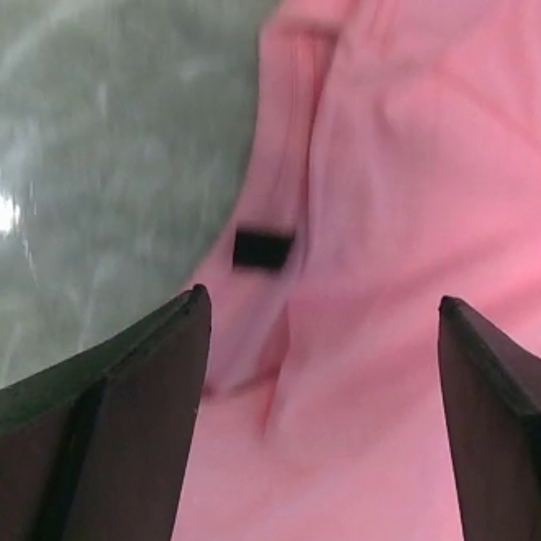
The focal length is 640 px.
How far must you still advance to be level with the pink cloth at pixel (x=454, y=145)?
Options: 0.20 m | 0.11 m
Answer: 0.11 m
If I wanted my jaws lined up with the pink cloth at pixel (x=454, y=145), how far would I slide sideways?
Options: right 0.05 m | left 0.05 m
Answer: right 0.05 m
How far should I advance the hand so its fingertips are level with the small black tag at pixel (x=258, y=248)?
Options: 0.06 m | 0.16 m | 0.10 m | 0.04 m
Answer: 0.06 m
Q: lateral offset of the small black tag at pixel (x=258, y=248) from the end effector's fingertips.
Options: left 0.03 m | right 0.03 m
Answer: left 0.03 m
